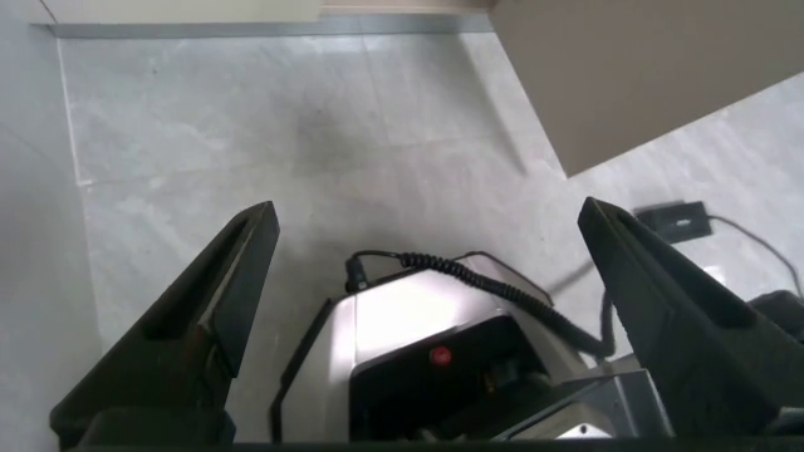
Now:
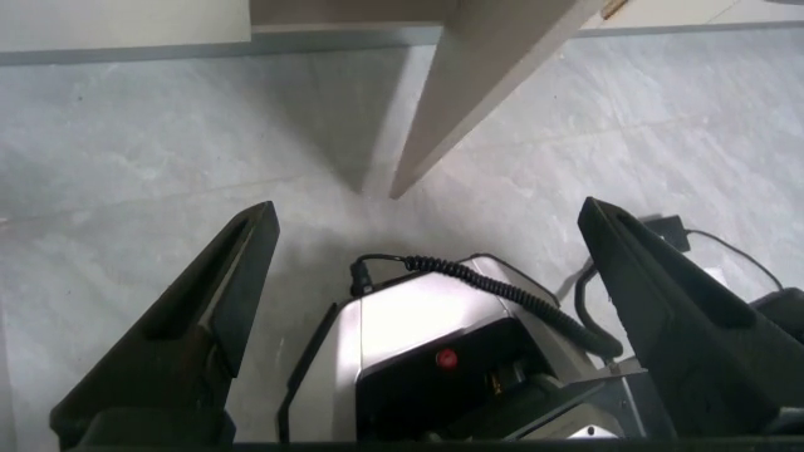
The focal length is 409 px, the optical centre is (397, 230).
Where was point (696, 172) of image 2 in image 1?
[717, 162]
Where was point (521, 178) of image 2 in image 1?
[556, 162]
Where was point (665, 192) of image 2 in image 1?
[688, 180]
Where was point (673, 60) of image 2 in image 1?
hidden
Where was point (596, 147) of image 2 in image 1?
hidden
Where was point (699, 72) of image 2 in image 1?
hidden
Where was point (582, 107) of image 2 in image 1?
hidden
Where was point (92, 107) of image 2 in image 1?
[166, 80]
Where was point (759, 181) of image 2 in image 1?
[775, 173]
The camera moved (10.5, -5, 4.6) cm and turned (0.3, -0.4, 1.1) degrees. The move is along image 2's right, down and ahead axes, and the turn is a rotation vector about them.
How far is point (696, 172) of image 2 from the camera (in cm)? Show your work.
In image 1: (717, 162)
Lens distortion: small
Without the rotation = (717, 162) rotated by (-0.3, 0.4, -1.1) degrees = (720, 158)
Disparity in x = 720 - 696 = 24 px
Pixels from centre = 720 - 397 = 323 px
Depth = (focal length · move right - pixels from centre · move ahead) / disparity = (409 · 10.5 - 323 · 4.6) / 24 = (4294.5 - 1485.8) / 24 = 2808.7 / 24 = 117.0 cm
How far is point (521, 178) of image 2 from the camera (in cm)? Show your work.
In image 1: (556, 162)
Lens distortion: small
Without the rotation = (556, 162) rotated by (-0.3, 0.4, -1.1) degrees = (558, 161)
Disparity in x = 558 - 521 = 37 px
Pixels from centre = 558 - 397 = 161 px
Depth = (focal length · move right - pixels from centre · move ahead) / disparity = (409 · 10.5 - 161 · 4.6) / 37 = (4294.5 - 740.6) / 37 = 3553.9 / 37 = 96.1 cm
